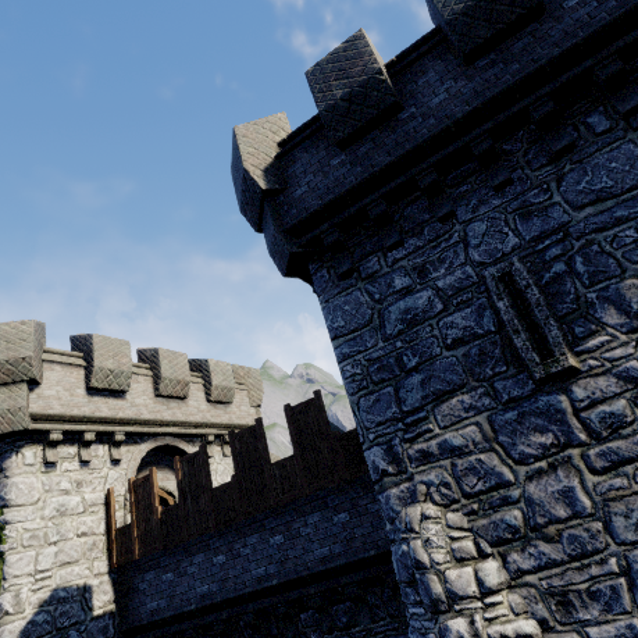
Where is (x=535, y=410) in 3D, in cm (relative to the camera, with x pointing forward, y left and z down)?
(594, -302, 126)

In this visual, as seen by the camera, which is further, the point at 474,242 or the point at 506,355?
the point at 474,242

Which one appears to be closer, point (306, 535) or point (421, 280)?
point (421, 280)

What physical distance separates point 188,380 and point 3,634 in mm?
8673

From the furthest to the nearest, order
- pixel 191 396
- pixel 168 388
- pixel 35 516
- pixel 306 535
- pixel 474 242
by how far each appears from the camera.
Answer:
pixel 191 396
pixel 168 388
pixel 35 516
pixel 306 535
pixel 474 242

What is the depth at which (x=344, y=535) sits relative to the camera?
9976 mm

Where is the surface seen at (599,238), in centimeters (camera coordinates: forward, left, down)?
(599, -400, -115)

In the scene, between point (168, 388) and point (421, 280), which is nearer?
point (421, 280)

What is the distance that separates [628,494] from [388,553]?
5.51 metres

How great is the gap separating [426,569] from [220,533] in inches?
288

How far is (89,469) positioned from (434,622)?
1192 cm

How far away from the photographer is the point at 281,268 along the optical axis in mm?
9072

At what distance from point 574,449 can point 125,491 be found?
13715mm

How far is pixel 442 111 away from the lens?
7.33m

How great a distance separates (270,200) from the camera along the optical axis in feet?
29.3

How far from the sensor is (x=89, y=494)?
45.6 feet

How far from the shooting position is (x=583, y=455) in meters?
5.51

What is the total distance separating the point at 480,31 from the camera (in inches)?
272

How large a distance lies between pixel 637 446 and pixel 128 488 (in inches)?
518

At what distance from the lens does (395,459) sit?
6879mm

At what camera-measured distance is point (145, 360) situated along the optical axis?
17.6 metres

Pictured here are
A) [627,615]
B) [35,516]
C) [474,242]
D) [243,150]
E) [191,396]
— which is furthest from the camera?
[191,396]

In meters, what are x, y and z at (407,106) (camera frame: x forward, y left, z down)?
(7.76, -1.61, -3.80)
